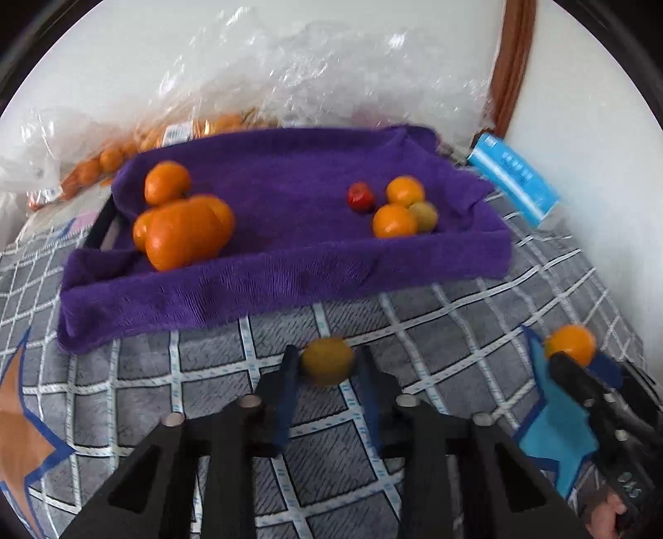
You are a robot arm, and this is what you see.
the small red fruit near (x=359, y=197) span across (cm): 2
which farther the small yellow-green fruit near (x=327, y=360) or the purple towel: purple towel
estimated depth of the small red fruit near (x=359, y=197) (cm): 19
